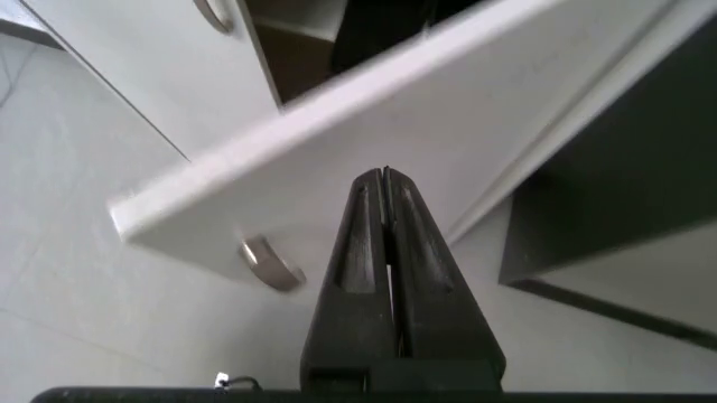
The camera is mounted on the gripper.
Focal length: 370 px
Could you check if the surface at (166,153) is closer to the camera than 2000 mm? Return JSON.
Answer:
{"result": true}
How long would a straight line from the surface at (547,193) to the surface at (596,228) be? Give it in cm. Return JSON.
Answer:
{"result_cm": 22.8}
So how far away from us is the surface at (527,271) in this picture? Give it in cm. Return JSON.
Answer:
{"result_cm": 78.4}
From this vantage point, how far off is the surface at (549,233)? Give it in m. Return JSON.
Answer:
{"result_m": 0.730}
